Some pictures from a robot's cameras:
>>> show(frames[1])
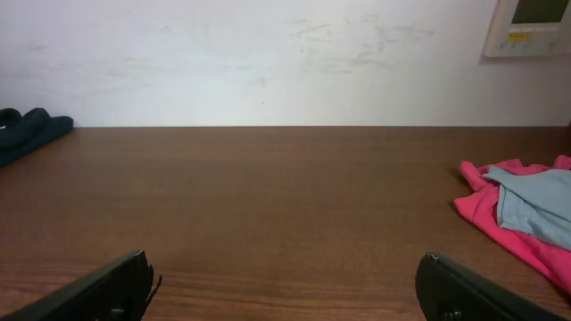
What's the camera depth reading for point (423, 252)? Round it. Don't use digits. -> Twelve inches
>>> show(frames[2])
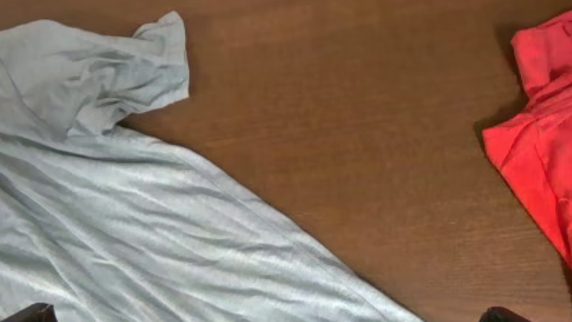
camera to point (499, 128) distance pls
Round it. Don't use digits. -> Fifteen inches
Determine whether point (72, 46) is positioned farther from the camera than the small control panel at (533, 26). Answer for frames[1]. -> Yes
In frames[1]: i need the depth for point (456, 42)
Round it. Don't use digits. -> Twenty-one inches
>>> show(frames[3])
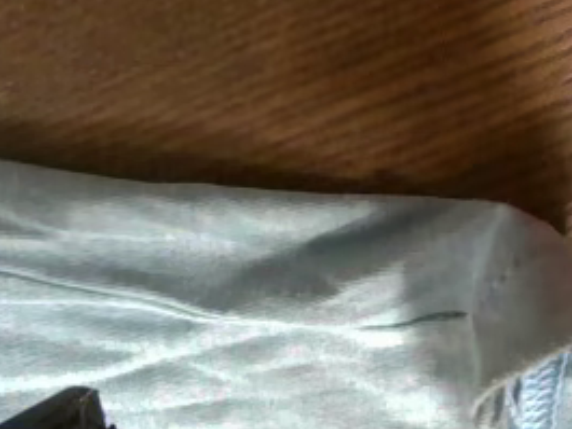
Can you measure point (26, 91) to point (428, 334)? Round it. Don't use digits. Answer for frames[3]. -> Three inches
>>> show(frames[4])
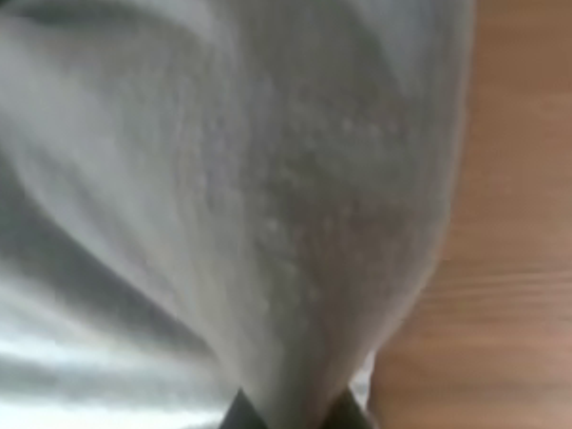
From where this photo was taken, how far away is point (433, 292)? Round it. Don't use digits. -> Five inches
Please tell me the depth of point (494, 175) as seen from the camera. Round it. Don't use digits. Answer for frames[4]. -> Four inches
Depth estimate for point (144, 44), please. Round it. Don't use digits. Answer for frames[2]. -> Seventeen inches
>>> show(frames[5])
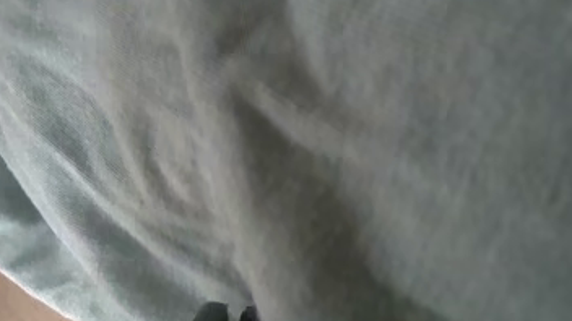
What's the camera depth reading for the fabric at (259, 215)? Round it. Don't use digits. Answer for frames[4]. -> Four inches
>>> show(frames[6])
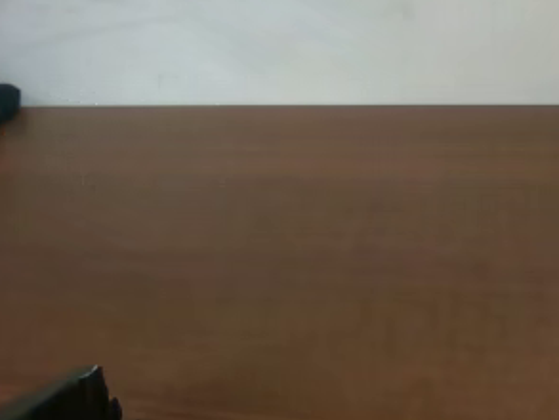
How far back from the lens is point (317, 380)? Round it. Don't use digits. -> Thirteen inches
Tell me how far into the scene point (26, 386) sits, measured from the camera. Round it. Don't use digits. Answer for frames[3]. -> Six inches
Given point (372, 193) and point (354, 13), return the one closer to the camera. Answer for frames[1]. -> Point (372, 193)
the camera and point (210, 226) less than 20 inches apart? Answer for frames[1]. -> Yes
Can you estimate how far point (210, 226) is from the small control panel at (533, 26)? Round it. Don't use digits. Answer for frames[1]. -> Twenty-five inches
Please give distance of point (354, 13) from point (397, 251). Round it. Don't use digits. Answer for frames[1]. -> Sixteen inches
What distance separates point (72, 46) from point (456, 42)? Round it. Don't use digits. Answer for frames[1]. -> Twenty-nine inches
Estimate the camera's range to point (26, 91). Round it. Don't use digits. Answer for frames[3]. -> Five inches
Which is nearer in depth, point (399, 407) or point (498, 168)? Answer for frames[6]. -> Point (399, 407)
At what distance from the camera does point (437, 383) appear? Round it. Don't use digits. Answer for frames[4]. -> Five inches
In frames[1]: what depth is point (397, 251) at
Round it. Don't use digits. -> Twelve inches
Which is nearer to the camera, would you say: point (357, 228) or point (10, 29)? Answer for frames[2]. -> Point (357, 228)
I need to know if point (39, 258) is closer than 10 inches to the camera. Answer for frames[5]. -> Yes
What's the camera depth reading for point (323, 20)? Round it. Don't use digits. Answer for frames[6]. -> Twenty-three inches
